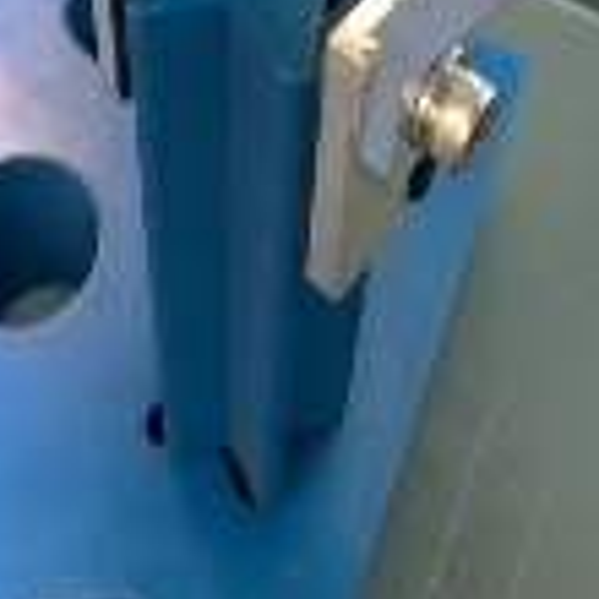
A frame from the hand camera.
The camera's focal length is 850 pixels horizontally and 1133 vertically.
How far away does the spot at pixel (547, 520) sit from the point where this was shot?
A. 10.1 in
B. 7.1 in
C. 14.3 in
A.
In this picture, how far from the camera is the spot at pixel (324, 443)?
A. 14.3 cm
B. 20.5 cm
B.
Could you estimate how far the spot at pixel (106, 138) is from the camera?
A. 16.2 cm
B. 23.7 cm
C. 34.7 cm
B.
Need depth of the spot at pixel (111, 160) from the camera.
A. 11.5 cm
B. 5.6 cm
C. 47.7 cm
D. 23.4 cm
D.
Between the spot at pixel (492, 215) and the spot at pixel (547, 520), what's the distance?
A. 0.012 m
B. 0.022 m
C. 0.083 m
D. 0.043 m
C.
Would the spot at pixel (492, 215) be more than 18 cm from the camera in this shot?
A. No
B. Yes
B.
